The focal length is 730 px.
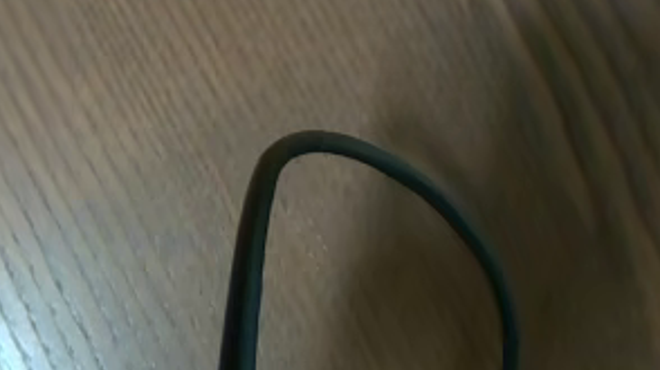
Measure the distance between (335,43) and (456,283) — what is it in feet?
0.267

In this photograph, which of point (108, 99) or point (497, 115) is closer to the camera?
point (108, 99)

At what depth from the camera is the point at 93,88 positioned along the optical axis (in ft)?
0.698

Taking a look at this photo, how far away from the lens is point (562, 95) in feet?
0.785

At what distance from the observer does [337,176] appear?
0.735ft

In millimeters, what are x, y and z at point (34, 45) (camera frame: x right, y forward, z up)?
(-88, 211, 42)

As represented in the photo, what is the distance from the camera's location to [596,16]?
24.4 centimetres

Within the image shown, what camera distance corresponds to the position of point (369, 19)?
0.230 meters

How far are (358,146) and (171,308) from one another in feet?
0.243

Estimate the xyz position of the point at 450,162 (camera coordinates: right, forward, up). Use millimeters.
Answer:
(35, 231, 6)

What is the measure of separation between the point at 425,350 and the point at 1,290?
0.421 feet

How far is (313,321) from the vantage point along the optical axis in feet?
0.717

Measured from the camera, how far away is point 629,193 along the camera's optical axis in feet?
0.789

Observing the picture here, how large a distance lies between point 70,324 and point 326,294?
0.252ft

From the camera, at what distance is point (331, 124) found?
8.86 inches

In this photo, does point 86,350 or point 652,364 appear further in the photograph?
point 652,364

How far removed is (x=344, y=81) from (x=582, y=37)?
0.076 metres

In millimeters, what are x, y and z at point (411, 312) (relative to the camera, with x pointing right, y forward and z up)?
(24, 224, -39)

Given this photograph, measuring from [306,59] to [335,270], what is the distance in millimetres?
64

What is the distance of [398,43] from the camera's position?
0.231m

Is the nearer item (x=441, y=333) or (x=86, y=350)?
(x=86, y=350)
